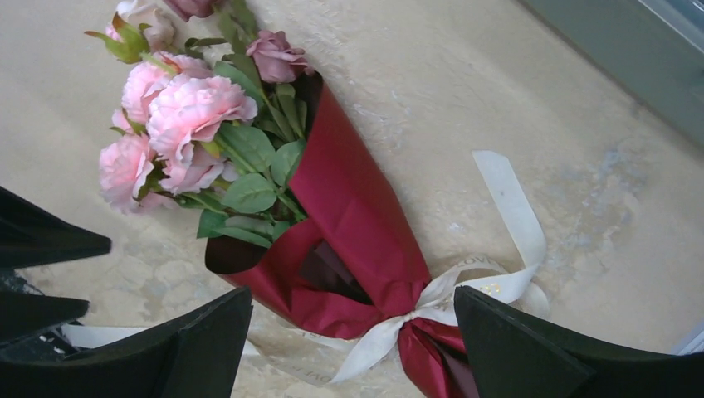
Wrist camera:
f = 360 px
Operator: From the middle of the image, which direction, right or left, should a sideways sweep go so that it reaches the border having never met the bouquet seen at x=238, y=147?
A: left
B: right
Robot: B: right
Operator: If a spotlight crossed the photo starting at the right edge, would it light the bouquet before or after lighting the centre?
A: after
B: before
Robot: A: after
